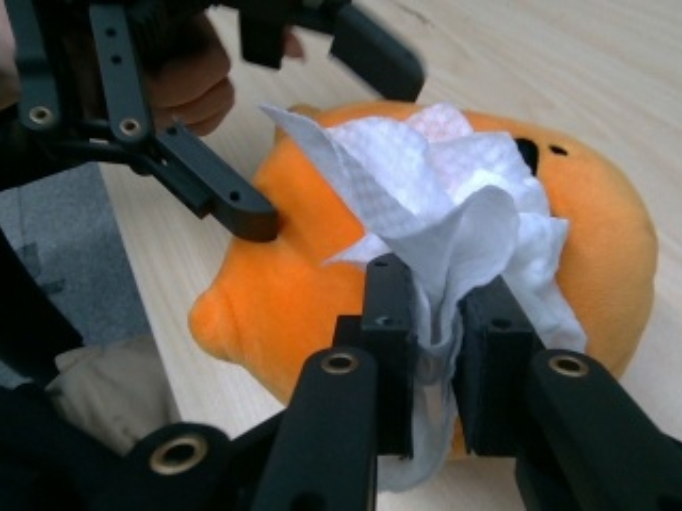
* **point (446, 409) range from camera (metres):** 0.09
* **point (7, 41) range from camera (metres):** 0.19
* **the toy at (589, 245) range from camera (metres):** 0.12
